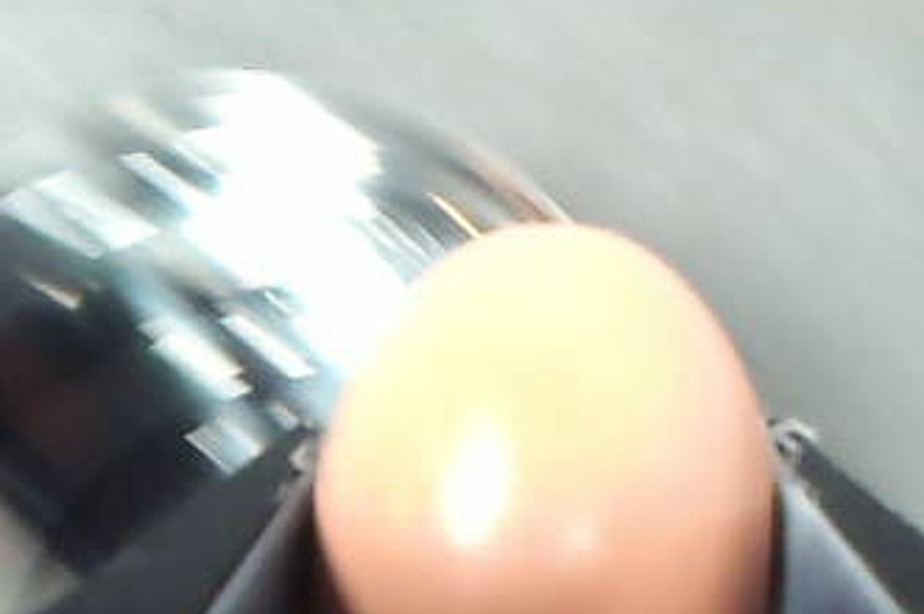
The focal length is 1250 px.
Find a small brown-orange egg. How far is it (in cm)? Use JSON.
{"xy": [548, 481], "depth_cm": 9.7}
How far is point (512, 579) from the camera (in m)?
0.10
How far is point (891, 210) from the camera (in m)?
0.47
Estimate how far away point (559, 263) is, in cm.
11.4
